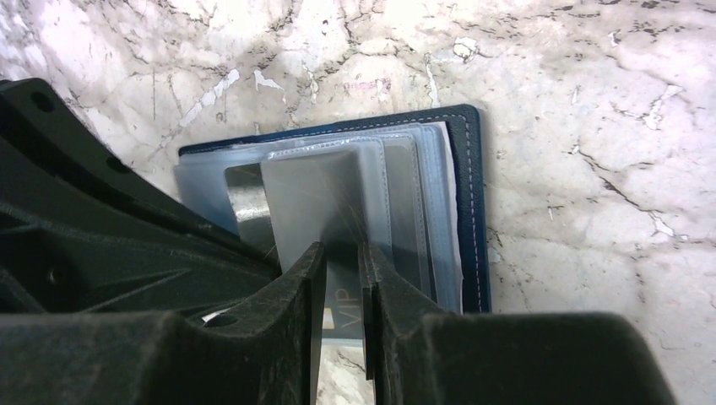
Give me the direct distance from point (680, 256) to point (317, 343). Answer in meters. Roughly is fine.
approximately 0.11 m
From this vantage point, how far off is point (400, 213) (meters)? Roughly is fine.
approximately 0.14 m
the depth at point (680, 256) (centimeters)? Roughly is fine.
approximately 10 cm
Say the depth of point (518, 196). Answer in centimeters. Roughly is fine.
approximately 12 cm
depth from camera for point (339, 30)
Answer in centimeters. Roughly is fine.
approximately 15 cm
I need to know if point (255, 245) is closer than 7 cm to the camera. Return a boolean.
false
